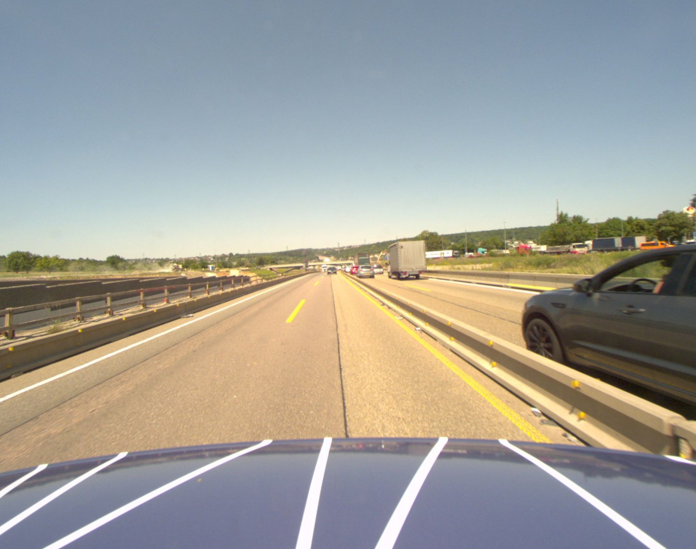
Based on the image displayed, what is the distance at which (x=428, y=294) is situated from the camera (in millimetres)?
17168

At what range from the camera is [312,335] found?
7968mm

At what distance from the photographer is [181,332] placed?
29.8ft

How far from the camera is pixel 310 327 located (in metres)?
9.05

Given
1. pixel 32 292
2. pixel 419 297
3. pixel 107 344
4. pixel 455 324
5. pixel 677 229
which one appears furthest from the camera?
pixel 677 229

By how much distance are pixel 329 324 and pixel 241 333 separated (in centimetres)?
237

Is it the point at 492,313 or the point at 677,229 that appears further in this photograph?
the point at 677,229

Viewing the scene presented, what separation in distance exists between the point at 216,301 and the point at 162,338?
6956mm

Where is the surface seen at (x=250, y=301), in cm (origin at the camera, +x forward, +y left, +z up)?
(1652, 480, -134)

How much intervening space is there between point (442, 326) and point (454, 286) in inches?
622

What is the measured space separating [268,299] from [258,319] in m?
6.09

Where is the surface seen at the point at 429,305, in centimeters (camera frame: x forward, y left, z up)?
(1297, -302, -116)

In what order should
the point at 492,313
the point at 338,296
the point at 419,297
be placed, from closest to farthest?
the point at 492,313, the point at 419,297, the point at 338,296

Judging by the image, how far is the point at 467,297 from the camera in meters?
15.1

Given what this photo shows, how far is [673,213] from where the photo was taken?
8328 cm

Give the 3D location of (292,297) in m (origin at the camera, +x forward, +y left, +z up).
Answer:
(17.48, 2.91, -1.18)

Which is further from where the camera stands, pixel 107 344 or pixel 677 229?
pixel 677 229

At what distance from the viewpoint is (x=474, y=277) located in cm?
2210

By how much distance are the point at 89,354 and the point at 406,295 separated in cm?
1303

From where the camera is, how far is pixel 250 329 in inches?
352

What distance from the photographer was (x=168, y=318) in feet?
34.8

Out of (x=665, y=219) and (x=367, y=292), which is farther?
(x=665, y=219)

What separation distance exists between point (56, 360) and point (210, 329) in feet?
11.5
